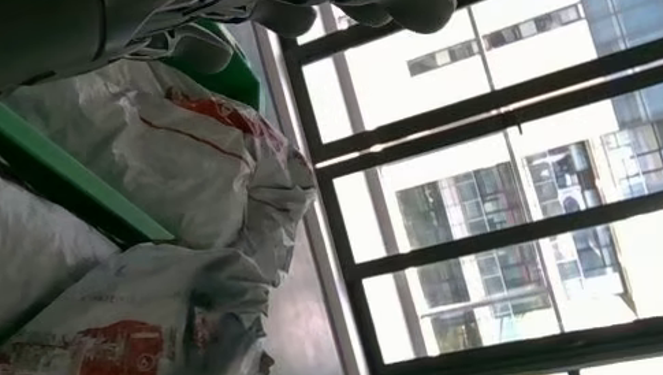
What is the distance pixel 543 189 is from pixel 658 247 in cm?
43.9

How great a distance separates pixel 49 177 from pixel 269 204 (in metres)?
0.213

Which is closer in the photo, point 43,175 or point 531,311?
point 43,175

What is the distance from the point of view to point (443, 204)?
2.469 m

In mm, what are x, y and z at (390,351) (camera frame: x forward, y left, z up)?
(2590, -250, -712)

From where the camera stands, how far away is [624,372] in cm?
231.9

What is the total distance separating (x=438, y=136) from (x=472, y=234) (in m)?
0.422

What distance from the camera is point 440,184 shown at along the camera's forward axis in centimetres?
246.6

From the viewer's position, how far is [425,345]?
8.308 feet

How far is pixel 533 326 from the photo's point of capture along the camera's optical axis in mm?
2368

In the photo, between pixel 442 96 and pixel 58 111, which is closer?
pixel 58 111

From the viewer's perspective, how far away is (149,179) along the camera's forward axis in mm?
418

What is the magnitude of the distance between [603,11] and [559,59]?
0.217m

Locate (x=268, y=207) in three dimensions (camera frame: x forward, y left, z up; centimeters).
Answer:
(49.5, 5.4, -1.7)

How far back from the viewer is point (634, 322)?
2230 mm

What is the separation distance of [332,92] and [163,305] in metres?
2.347

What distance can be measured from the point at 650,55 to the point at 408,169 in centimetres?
96.3

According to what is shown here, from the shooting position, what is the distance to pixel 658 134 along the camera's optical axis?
2.170m

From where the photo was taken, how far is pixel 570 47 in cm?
225.9

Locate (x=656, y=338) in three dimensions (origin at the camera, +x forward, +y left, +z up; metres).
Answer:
(2.210, -1.180, -0.552)
